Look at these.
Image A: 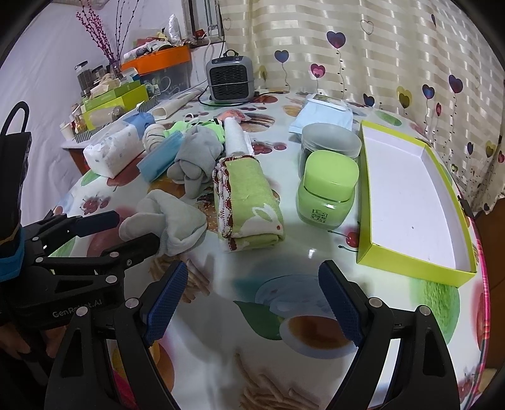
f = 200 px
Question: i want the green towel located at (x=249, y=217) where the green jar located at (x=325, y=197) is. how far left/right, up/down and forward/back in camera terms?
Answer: 6 cm right; 2 cm up; 1 cm back

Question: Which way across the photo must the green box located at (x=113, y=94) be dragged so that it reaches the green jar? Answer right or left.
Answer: Right

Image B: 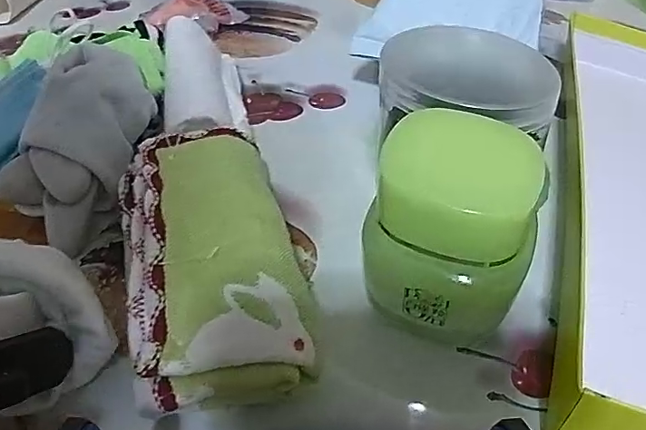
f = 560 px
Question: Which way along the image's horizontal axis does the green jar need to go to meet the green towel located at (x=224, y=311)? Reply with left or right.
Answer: Left

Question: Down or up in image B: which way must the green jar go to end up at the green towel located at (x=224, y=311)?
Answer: Down

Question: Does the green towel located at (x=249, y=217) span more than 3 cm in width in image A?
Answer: Yes

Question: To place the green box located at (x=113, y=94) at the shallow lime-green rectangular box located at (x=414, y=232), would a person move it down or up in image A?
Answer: Down

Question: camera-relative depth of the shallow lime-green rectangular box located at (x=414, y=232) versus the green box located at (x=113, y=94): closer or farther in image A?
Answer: Closer

